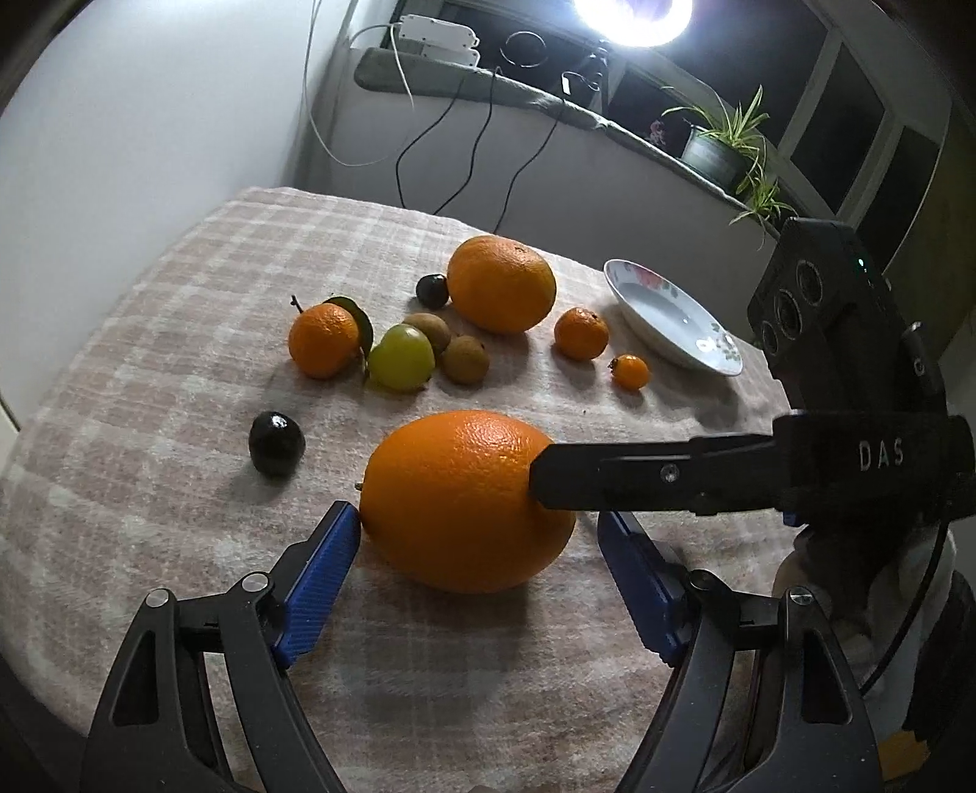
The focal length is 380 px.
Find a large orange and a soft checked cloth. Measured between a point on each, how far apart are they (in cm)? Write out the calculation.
Large orange: pixel (449, 510), depth ≈ 10.2 cm
Soft checked cloth: pixel (520, 700), depth ≈ 10.6 cm
Gap across the image ≈ 8.3 cm
Depth gap = 10.6 − 10.2 = 0.4 cm
Straight-line distance = √(gap across the image² + depth gap²) = √(8.3² + 0.4²) = 8.3 cm
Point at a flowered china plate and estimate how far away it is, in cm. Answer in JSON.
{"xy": [669, 320], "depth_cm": 38.0}
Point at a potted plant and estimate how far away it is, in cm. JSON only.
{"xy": [723, 150], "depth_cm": 52.9}
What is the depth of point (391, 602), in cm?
12.0
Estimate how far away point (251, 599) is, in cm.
6.3
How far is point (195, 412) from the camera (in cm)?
13.8
